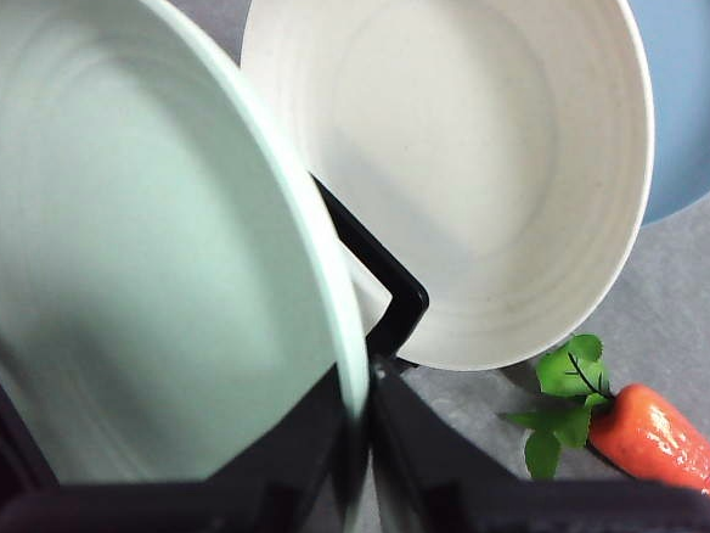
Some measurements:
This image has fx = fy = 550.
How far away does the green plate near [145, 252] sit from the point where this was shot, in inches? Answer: 6.6 in
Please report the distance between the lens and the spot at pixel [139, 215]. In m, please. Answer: 0.165 m
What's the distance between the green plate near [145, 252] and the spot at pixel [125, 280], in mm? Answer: 15 mm
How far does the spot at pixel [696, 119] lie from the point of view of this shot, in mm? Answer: 305 mm
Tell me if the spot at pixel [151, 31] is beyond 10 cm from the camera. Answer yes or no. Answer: yes
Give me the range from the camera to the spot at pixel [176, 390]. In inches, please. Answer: 6.9 in
